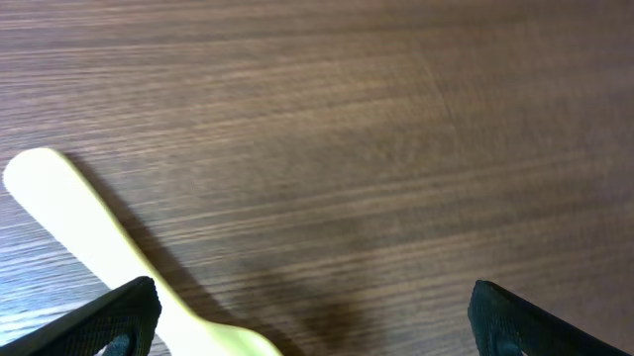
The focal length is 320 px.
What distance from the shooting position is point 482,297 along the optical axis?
0.088 meters

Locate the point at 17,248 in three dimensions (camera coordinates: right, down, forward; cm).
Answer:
(-11.8, 2.9, 12.6)

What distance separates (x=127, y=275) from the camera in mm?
124

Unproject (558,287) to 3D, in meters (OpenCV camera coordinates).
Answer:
(0.108, 0.049, 0.141)

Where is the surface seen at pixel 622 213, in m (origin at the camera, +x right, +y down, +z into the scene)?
(0.153, 0.018, 0.158)

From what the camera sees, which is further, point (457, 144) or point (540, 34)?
point (540, 34)

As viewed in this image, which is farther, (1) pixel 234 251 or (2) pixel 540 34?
(2) pixel 540 34

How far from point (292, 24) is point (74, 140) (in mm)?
124

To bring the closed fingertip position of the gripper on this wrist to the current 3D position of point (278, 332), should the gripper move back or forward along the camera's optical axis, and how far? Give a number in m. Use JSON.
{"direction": "forward", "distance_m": 0.030}

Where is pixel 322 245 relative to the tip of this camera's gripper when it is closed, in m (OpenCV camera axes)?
(0.004, -0.005, 0.043)

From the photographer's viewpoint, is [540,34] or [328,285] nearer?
[328,285]

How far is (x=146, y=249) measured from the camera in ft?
0.429

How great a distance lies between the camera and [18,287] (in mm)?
122

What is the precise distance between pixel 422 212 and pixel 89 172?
150mm

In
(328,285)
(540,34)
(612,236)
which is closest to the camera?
(328,285)

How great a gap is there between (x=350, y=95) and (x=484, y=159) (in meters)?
0.076

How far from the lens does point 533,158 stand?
6.46 inches

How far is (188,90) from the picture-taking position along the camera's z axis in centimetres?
15.9

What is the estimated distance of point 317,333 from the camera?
12.6cm

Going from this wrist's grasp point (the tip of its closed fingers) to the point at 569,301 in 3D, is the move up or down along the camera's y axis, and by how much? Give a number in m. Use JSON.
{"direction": "down", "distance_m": 0.020}

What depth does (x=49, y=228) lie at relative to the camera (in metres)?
0.128

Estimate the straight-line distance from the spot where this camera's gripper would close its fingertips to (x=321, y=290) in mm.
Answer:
39

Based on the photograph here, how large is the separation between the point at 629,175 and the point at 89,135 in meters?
0.269

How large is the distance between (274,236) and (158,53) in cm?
11.3

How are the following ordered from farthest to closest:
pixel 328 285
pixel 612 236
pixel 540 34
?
pixel 540 34 > pixel 612 236 > pixel 328 285

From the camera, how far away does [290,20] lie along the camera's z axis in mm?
181

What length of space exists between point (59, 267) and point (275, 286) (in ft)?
0.280
